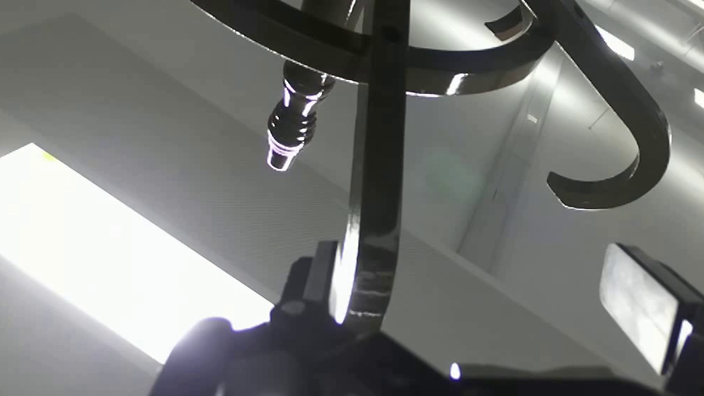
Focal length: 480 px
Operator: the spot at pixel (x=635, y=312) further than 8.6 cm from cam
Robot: Yes
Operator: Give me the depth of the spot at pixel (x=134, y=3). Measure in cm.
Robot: I'd estimate 221.8 cm.
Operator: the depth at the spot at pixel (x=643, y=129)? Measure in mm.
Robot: 300 mm or so.
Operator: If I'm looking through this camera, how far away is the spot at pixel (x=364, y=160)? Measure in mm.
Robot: I'd say 186 mm.
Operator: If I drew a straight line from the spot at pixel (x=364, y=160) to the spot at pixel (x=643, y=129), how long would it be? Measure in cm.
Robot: Straight line: 21.5 cm.
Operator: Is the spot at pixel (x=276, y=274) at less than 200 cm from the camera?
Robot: Yes
